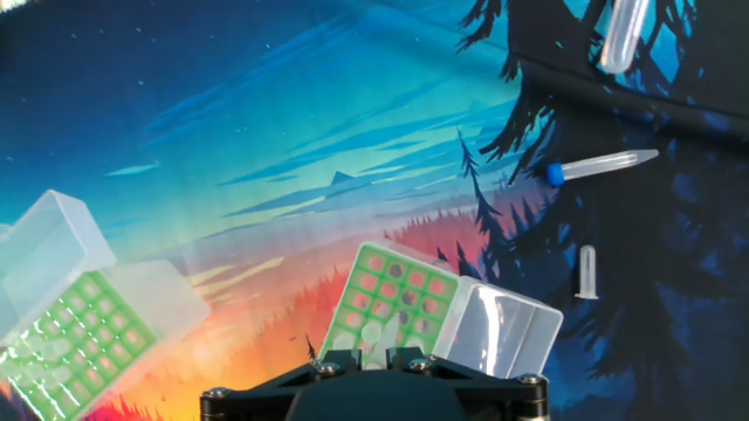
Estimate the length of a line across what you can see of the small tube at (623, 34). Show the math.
Physical size ≈ 2.8 cm
Endpoints: (609, 31), (638, 39)
Size in pixels = √((638 - 609)² + (39 - 31)²) = 30 px
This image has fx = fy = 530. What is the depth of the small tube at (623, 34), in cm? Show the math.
Depth = focal length · physical size / size in pixels = 530 · 2.8 / 30 = 49.5 cm
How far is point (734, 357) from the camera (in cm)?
52.9
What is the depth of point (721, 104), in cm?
51.8
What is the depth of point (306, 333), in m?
0.573
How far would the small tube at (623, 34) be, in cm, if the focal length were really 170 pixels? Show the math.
Depth = focal length · physical size / size in pixels = 170 · 2.8 / 30 = 15.9 cm
